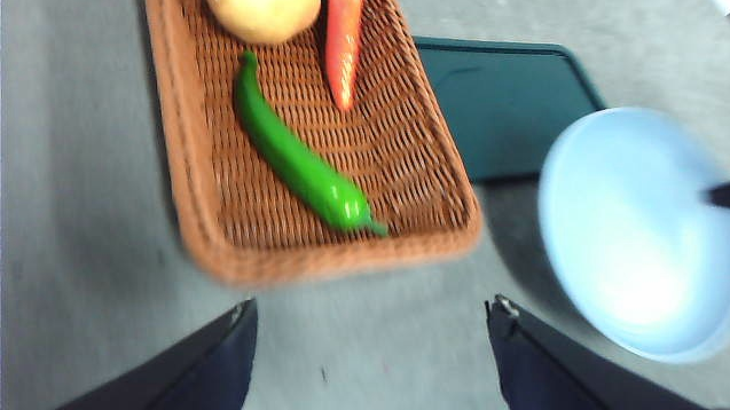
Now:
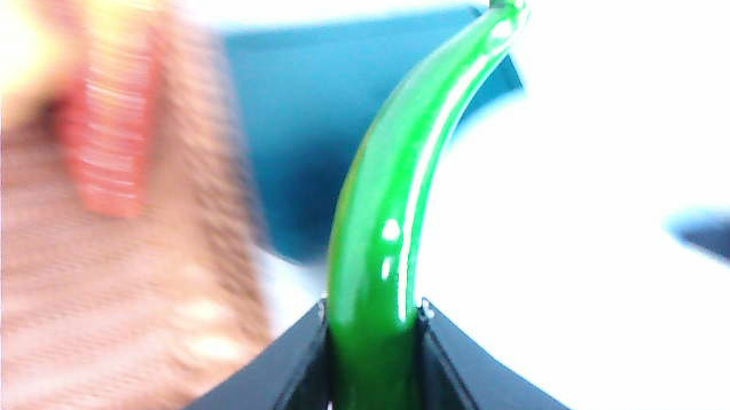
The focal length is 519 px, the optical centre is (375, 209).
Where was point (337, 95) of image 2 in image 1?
[478, 94]
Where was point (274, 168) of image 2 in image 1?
hidden
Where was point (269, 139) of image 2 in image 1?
hidden
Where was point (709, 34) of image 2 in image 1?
out of view
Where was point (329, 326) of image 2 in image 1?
on the gripper
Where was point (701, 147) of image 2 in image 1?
out of view
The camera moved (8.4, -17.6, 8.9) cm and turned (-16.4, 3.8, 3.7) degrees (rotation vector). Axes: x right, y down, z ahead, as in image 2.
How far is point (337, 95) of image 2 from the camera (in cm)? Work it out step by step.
Same point in image 1: (478, 94)
Lens distortion: small
With the camera's turn undone = (478, 94) rotated by (16.4, -3.8, -3.7) degrees = (439, -81)
Disparity in y = -81 - 95 = -176 px
Pixels from centre = -81 - 209 = -290 px
Depth = (focal length * move down - pixels from centre * move ahead) / disparity = (519 * (-17.6) - (-290) * 8.9) / (-176) = (-9134.4 - (-2581)) / (-176) = -6553.4 / (-176) = 37.2 cm
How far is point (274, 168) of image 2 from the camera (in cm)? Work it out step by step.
Same point in image 1: hidden, so can't triangulate
Estimated depth ~ 33.9 cm
